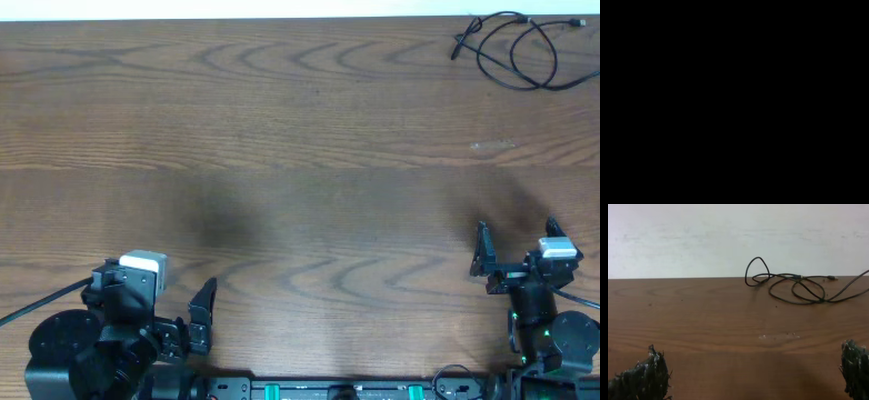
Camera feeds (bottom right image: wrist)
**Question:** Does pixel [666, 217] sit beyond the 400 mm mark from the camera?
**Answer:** yep

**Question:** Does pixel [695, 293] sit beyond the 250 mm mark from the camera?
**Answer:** yep

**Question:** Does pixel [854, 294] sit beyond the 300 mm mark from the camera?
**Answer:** yep

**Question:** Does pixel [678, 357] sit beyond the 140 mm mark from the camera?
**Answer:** yep

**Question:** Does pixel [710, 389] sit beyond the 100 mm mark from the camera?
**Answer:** yep

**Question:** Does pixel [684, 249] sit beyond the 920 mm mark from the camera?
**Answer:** nope

